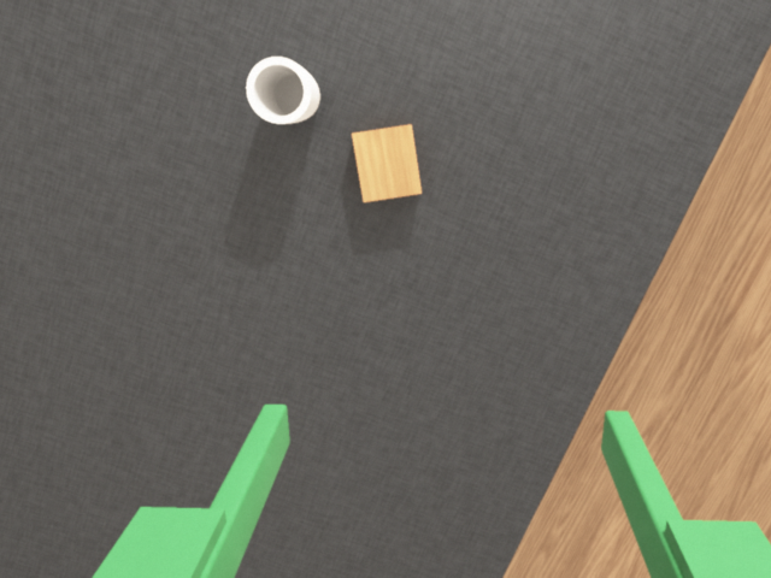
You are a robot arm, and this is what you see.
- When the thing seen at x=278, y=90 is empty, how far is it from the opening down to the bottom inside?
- Approx. 55 mm.
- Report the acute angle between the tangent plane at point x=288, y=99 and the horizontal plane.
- Approx. 0°.
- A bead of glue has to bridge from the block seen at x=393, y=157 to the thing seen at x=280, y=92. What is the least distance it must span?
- Approx. 27 mm.
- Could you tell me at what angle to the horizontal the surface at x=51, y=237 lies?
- Approx. 0°.
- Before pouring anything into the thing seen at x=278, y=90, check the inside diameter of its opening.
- Approx. 28 mm.
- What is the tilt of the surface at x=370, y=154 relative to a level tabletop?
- Approx. 0°.
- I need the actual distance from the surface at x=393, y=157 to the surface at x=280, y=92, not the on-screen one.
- Approx. 85 mm.
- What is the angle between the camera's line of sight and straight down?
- Approx. 14°.
